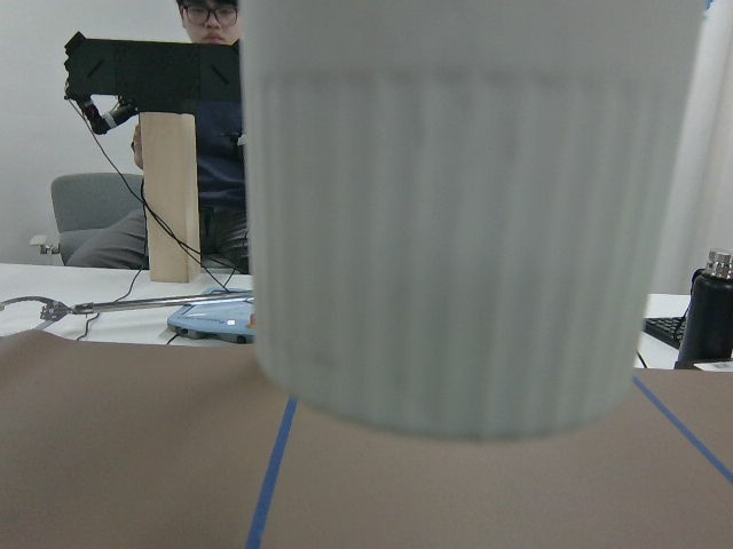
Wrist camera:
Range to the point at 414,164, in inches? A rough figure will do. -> 6 inches
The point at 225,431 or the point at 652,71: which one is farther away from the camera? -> the point at 225,431
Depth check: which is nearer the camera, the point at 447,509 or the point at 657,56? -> the point at 657,56
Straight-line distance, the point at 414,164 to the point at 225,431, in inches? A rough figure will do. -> 17 inches
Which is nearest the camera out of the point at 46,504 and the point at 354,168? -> the point at 354,168
